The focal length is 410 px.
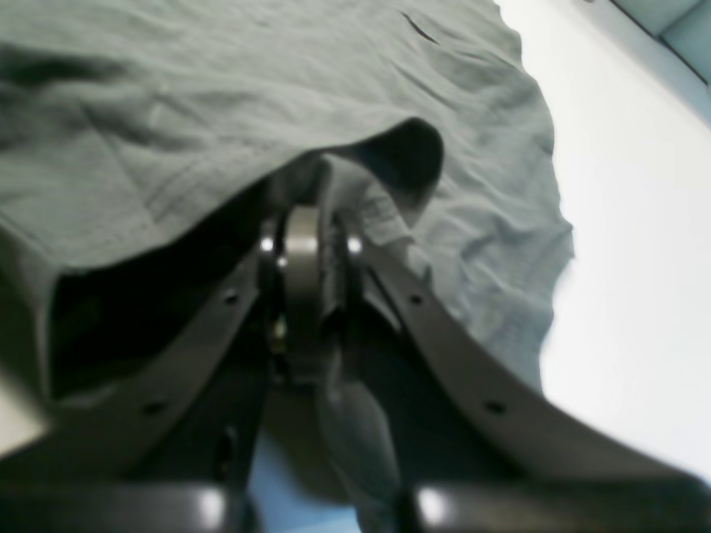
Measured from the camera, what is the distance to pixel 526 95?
34.0cm

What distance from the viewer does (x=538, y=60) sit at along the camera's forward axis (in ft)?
1.291

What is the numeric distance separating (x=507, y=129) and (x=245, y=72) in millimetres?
202

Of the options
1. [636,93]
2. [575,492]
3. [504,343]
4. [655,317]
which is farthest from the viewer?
[636,93]

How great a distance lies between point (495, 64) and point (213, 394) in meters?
0.342

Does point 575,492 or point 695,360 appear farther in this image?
point 695,360

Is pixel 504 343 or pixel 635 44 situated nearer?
pixel 504 343

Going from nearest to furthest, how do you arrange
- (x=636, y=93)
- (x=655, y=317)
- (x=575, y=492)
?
(x=575, y=492)
(x=655, y=317)
(x=636, y=93)

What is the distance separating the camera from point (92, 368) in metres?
0.129

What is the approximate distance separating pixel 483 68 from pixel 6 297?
0.334 meters

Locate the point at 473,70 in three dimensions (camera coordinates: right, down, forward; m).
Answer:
(0.089, -0.150, 0.319)

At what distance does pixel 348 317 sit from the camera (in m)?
0.098

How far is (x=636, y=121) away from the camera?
1.451 feet

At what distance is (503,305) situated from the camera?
0.253 m

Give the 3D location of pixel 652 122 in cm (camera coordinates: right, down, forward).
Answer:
(31.5, -15.4, 46.1)

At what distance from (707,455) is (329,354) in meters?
0.347

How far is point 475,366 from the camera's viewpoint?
2.63 inches

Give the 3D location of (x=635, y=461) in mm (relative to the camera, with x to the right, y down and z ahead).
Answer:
(33, 23, 50)

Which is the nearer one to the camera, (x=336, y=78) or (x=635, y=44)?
(x=336, y=78)

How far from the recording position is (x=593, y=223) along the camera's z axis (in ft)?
1.113

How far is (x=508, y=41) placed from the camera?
368 millimetres

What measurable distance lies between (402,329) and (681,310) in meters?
0.379
